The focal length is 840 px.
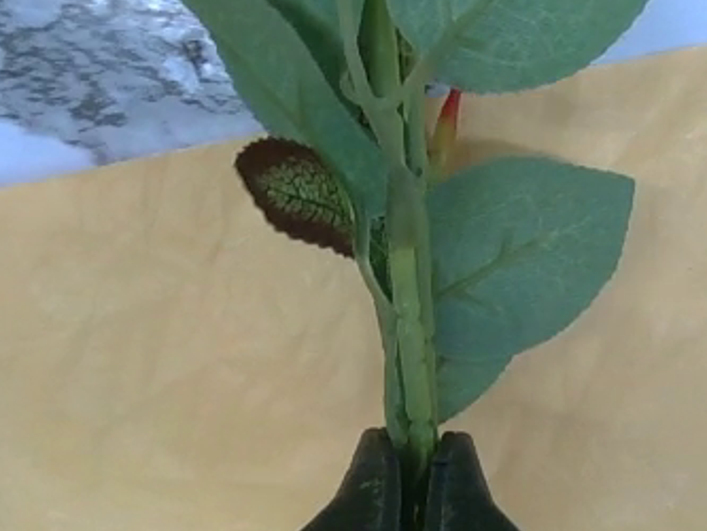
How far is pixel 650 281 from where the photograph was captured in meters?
0.16

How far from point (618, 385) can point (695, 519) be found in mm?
34

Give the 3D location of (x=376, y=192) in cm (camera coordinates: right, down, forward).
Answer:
(0.4, -1.1, 12.9)

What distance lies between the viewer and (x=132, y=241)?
0.560ft

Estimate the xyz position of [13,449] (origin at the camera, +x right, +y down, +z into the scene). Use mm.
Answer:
(-71, 39, 183)

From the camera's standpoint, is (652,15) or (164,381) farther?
(164,381)

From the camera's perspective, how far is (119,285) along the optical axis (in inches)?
6.80

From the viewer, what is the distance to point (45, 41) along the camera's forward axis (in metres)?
0.17

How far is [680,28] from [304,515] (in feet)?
0.40

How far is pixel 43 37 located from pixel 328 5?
6.7 centimetres

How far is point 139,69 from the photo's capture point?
0.17m

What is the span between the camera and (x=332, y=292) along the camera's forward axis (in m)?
0.17

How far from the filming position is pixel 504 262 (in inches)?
5.40

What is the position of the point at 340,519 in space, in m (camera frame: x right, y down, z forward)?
(-0.002, 0.031, 0.100)

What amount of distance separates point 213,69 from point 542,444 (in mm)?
97

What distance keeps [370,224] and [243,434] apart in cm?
6.6

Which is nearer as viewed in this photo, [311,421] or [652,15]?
[652,15]

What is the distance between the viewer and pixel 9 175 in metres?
0.17

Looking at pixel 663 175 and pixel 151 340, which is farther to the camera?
pixel 151 340

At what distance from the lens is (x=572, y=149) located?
0.510ft

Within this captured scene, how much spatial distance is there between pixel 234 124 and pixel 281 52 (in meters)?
0.04
